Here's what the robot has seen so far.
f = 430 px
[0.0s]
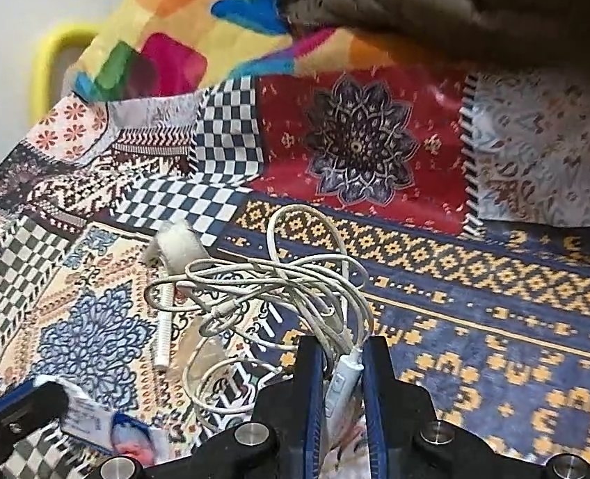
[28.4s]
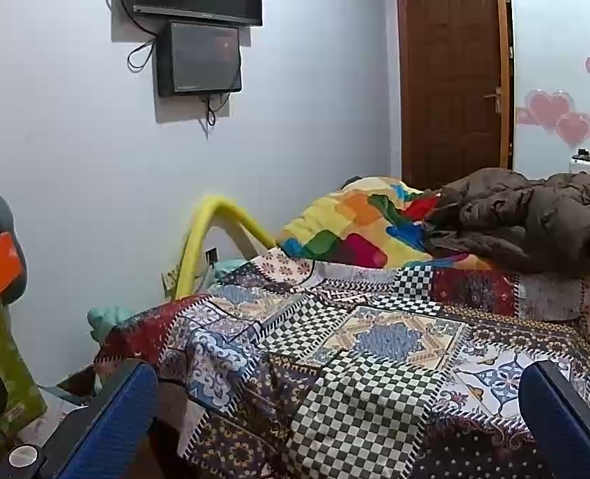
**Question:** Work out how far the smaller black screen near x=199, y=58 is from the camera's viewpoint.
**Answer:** 153.6 centimetres from the camera.

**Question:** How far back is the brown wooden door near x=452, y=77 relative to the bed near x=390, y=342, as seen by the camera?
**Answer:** It's 215.9 centimetres deeper.

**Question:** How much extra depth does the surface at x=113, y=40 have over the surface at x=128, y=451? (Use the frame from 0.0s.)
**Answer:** It's 45.7 centimetres deeper.

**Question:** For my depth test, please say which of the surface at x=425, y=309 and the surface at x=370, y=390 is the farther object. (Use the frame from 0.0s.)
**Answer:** My answer is the surface at x=425, y=309.

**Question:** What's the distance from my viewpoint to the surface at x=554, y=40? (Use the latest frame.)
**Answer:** Around 192.9 centimetres.

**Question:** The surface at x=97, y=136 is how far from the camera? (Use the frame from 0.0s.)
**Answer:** 63.2 centimetres, roughly.

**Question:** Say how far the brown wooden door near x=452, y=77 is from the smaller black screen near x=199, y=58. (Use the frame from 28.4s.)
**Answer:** Around 213.0 centimetres, point to point.

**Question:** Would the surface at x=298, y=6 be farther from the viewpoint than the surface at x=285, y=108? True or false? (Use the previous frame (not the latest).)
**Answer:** true

